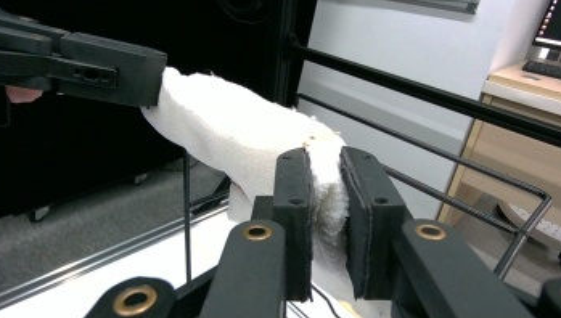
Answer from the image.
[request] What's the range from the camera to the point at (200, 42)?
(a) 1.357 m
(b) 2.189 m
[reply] a
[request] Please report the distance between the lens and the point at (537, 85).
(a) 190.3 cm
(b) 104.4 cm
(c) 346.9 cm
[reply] b
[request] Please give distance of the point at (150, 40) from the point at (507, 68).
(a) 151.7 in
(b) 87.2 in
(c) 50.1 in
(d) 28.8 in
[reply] c
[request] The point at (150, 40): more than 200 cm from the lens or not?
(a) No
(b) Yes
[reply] a
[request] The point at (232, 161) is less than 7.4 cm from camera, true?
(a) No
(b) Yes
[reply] a
